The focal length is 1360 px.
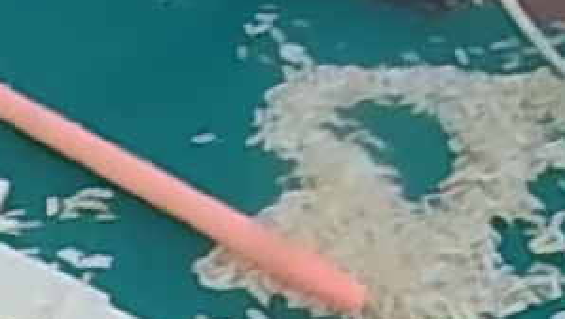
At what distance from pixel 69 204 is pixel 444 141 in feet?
0.669

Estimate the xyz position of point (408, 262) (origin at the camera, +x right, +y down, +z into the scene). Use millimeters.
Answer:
(57, 47, 625)

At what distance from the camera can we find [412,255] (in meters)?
0.631

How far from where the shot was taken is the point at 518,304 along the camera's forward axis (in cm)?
61.2

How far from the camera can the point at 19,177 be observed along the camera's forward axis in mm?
688

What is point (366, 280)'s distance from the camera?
0.610 metres

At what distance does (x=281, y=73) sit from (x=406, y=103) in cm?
7.8

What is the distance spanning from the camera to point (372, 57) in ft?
2.696

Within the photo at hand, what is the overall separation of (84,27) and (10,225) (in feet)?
0.705

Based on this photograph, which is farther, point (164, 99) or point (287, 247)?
point (164, 99)

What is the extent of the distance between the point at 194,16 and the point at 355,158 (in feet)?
0.647

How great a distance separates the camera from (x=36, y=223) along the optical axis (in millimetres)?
656

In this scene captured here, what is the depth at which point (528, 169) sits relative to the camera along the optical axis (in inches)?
27.83

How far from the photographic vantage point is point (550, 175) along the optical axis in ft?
2.309

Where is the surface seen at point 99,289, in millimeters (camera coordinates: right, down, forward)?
(-82, 58, 604)

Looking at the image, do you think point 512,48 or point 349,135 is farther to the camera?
point 512,48

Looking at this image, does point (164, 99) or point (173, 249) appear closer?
point (173, 249)

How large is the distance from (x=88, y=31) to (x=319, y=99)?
16.6 centimetres

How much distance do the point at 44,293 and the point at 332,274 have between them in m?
0.129

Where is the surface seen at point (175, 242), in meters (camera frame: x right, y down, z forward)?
(-0.051, 0.039, 0.643)

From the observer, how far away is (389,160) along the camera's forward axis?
71.0 centimetres

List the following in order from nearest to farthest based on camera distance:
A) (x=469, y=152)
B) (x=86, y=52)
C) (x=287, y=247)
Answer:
1. (x=287, y=247)
2. (x=469, y=152)
3. (x=86, y=52)

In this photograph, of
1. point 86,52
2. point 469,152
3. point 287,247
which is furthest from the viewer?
point 86,52
